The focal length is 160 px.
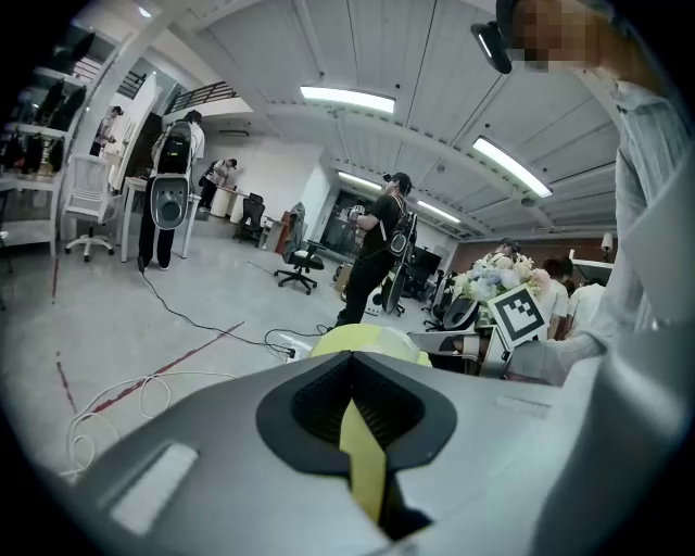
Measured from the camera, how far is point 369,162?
3412mm

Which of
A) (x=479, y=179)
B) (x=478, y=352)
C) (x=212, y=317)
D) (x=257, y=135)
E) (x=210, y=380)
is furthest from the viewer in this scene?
(x=257, y=135)

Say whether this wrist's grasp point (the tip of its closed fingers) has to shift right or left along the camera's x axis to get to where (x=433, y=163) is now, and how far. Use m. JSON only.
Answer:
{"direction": "right", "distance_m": 1.532}

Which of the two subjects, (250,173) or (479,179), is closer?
(479,179)

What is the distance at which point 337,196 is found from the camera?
4511 mm

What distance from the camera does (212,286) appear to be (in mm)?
1327

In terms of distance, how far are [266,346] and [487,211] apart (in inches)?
184.87

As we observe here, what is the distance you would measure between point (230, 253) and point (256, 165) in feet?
8.481

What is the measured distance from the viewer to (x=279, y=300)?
1.695m

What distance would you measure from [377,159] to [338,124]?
1167mm

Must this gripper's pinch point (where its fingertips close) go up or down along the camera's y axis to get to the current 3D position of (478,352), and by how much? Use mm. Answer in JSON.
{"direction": "down", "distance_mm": 42}

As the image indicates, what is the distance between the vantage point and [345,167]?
12.712 feet

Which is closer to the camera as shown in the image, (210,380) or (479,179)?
(210,380)

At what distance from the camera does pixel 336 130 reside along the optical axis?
257.5 cm

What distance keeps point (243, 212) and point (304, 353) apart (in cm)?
313.8

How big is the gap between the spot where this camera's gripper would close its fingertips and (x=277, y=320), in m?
1.444

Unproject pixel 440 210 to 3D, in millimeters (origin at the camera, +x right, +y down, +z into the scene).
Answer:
(2201, -1558, 3551)

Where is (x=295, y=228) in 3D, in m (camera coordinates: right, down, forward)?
(-0.630, -0.536, 1.840)

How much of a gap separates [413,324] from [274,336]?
92.62 inches

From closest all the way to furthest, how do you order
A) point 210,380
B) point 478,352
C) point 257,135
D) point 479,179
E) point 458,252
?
point 478,352 < point 210,380 < point 479,179 < point 257,135 < point 458,252

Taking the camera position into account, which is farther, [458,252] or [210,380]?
[458,252]

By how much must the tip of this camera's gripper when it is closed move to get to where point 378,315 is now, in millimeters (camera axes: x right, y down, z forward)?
(443, 593, 2393)

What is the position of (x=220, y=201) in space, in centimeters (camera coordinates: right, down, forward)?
(-308.6, -175.0, 316.6)

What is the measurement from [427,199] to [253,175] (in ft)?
14.467

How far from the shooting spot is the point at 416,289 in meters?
5.049

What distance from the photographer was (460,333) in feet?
0.594

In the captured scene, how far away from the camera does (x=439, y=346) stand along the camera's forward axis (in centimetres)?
19.2
